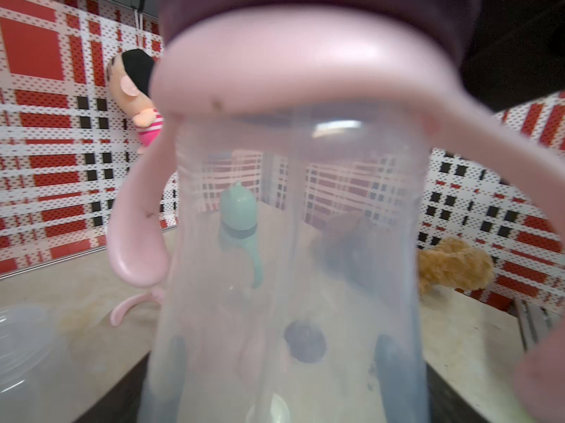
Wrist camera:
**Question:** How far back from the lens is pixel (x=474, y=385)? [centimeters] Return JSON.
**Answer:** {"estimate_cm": 33}

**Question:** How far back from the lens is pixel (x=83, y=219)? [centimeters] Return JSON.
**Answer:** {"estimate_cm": 52}

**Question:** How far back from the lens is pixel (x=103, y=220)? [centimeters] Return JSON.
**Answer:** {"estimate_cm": 55}

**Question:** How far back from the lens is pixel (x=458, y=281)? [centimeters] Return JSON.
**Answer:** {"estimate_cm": 42}

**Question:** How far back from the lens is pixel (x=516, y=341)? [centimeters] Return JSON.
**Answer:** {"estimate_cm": 41}

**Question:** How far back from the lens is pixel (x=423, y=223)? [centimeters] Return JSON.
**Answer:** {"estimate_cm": 61}

